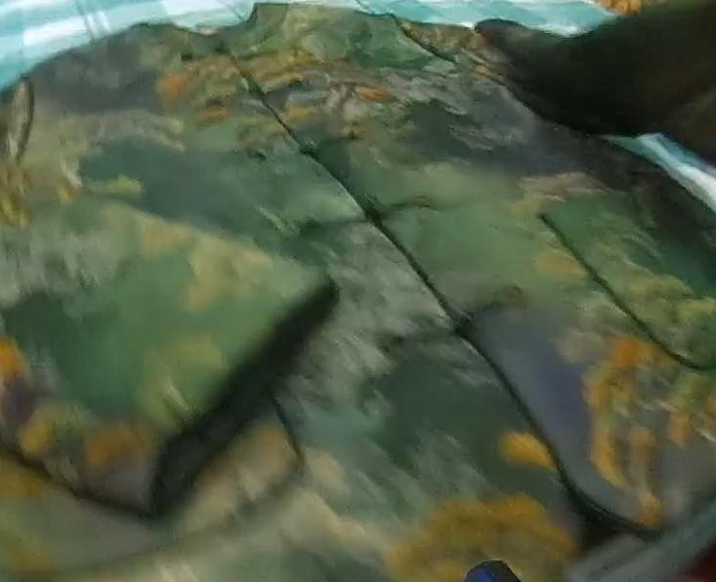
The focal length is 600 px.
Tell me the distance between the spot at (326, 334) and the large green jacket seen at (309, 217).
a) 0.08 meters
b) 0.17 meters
a
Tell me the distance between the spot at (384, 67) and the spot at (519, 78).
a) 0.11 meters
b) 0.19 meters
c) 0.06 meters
a
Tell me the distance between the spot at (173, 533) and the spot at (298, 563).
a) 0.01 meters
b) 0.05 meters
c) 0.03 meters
b
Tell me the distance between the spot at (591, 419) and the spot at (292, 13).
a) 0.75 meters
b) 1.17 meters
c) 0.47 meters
c
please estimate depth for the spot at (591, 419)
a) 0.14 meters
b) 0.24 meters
b
